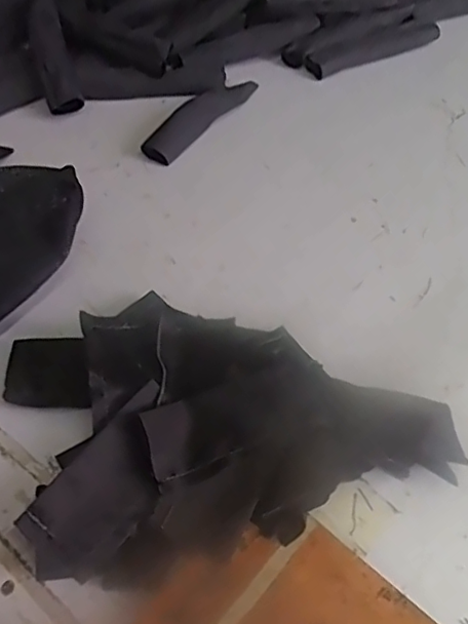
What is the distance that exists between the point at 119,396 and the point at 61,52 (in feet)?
1.384

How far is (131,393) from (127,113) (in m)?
0.346

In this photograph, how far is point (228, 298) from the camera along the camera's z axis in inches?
18.59

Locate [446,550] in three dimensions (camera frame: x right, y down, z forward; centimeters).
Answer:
(12.8, 14.4, 35.0)

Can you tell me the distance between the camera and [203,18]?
25.81 inches

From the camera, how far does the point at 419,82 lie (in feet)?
2.112

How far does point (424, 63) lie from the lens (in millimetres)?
659

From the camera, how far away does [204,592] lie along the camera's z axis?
324 mm

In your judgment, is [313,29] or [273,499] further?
[313,29]

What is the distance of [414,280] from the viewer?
1.572 ft

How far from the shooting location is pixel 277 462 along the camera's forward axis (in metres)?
0.351

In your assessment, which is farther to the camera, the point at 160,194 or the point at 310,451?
the point at 160,194

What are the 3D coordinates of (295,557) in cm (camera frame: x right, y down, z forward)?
(3.5, 14.2, 33.6)

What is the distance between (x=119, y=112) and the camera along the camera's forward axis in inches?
24.24

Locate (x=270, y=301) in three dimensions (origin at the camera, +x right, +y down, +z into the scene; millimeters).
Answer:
(28, -8, 468)

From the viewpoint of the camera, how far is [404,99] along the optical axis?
2.065 ft

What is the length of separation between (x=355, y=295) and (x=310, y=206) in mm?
103

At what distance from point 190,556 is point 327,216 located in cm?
31.2

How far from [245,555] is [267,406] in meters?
0.092

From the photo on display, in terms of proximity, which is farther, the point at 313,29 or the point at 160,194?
the point at 313,29

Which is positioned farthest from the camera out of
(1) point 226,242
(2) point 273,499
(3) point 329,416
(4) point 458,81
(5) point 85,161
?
(4) point 458,81

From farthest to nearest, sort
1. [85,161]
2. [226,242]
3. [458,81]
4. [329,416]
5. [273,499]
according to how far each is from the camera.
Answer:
[458,81]
[85,161]
[226,242]
[329,416]
[273,499]

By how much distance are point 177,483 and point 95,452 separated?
0.172 ft
